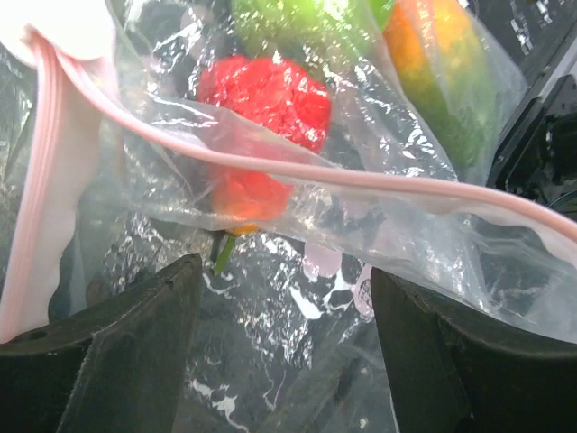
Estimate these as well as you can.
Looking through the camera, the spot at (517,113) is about 36.3 cm away.
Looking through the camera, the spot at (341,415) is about 22.3 cm away.
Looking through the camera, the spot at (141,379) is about 9.2 cm away.
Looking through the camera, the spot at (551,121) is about 36.6 cm away.
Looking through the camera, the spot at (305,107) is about 16.1 cm away.
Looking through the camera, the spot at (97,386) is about 7.1 cm away.
